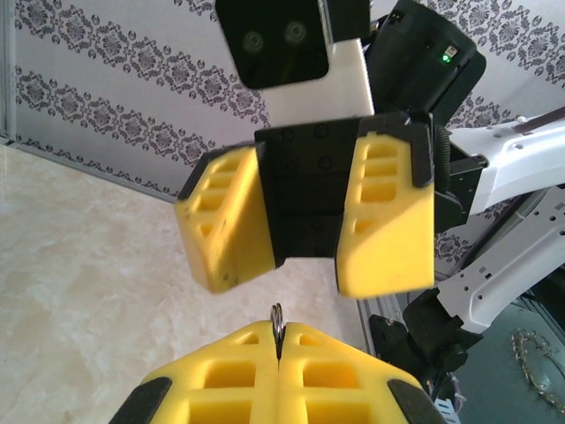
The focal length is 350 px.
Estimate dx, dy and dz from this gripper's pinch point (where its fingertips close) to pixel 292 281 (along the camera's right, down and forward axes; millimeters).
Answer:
(27, 80, 504)

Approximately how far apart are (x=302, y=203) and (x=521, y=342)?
2.551ft

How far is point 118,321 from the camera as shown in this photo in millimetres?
417

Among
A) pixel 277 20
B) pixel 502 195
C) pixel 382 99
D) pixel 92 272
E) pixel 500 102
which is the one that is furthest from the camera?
pixel 500 102

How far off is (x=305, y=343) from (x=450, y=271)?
0.858 metres

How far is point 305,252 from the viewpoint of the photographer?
18.0 centimetres

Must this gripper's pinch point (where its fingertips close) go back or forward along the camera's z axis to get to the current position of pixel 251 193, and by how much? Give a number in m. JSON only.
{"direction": "forward", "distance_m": 0.044}

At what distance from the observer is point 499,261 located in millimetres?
406

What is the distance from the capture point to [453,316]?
43.0 cm

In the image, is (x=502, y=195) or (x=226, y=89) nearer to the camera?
(x=502, y=195)

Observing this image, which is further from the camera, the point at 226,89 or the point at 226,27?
the point at 226,89

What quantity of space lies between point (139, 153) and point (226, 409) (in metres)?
0.697

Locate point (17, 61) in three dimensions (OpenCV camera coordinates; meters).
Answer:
(-0.453, -0.268, 0.600)

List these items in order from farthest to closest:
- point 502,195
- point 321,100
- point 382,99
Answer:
point 502,195, point 382,99, point 321,100

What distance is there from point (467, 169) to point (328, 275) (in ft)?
1.409

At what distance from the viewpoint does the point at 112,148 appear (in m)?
0.683

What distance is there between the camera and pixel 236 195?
12.5 cm

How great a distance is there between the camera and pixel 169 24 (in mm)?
563

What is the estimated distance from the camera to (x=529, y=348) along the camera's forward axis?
705mm

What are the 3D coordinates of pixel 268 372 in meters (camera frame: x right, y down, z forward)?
(-0.001, 0.030, 0.067)

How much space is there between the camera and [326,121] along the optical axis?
0.507 feet

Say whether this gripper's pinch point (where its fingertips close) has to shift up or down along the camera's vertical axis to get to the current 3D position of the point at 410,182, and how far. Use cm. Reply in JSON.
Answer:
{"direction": "up", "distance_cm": 4.4}

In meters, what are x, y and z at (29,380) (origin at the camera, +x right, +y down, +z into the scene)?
(-0.239, 0.160, 0.332)

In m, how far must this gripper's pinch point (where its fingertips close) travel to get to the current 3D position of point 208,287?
0.029

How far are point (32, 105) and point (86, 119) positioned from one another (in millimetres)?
99

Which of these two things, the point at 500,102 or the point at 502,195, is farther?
the point at 500,102

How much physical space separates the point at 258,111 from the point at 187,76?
137 millimetres
